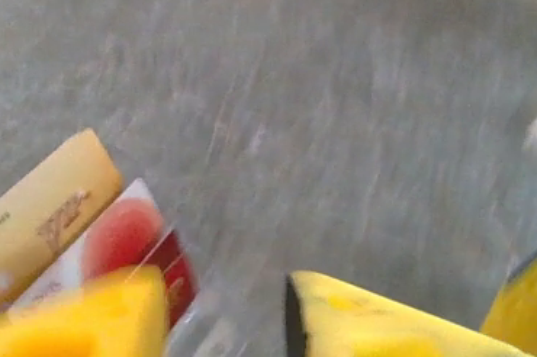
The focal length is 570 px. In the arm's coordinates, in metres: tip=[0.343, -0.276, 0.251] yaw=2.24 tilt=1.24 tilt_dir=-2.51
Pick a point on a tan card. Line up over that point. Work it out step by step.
Tan card: at (28, 222)
Spot straight below the gripper: below the picture
Error right in the picture ≈ -0.073 m
Error up in the picture ≈ 0.095 m
Picture right, in the arm's axes = (cos(yaw), sin(yaw)) = (cos(2.24), sin(2.24)) = (-0.620, 0.784)
Picture up, in the arm's axes = (-sin(yaw), cos(yaw)) = (-0.784, -0.620)
Move = error right * picture right + error up * picture up = -0.073 * (-0.620, 0.784) + 0.095 * (-0.784, -0.620) = (-0.029, -0.116) m
New position = tip + move = (0.343, -0.276) + (-0.029, -0.116) = (0.314, -0.392) m
Length of the move = sqrt((-0.029)^2 + (-0.116)^2) = 0.120 m
Lined up already (within 0.02 m)? 0.120 >= 0.02, so no
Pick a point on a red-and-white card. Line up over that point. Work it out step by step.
Red-and-white card: at (140, 253)
Spot straight below the gripper: below the picture
Error right in the picture ≈ -0.025 m
Error up in the picture ≈ 0.100 m
Picture right, in the arm's axes = (cos(yaw), sin(yaw)) = (cos(2.24), sin(2.24)) = (-0.620, 0.784)
Picture up, in the arm's axes = (-sin(yaw), cos(yaw)) = (-0.784, -0.620)
Move = error right * picture right + error up * picture up = -0.025 * (-0.620, 0.784) + 0.100 * (-0.784, -0.620) = (-0.063, -0.082) m
New position = tip + move = (0.343, -0.276) + (-0.063, -0.082) = (0.280, -0.358) m
Length of the move = sqrt((-0.063)^2 + (-0.082)^2) = 0.103 m
Lined up already (within 0.02 m)? 0.103 >= 0.02, so no
